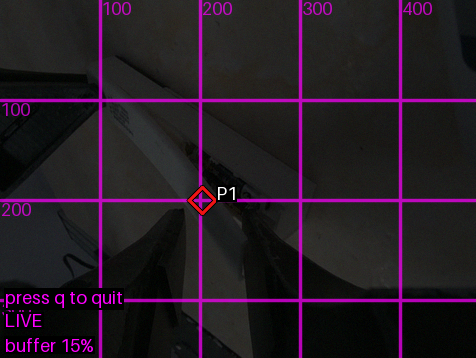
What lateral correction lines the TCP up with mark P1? left: 0.4 centimeters
